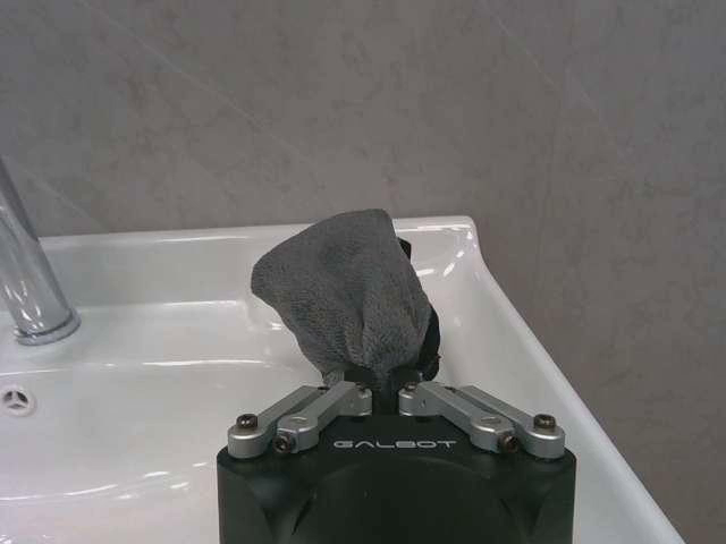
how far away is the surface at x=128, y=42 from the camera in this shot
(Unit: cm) Depth: 36.5 cm.
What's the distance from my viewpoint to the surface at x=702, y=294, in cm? Somewhere near 50.7 cm.
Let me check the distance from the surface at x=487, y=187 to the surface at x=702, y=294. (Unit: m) 0.299 m or so.
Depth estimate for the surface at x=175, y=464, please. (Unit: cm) Its depth is about 36.6 cm.
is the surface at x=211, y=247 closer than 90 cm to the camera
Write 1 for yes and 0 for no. 1
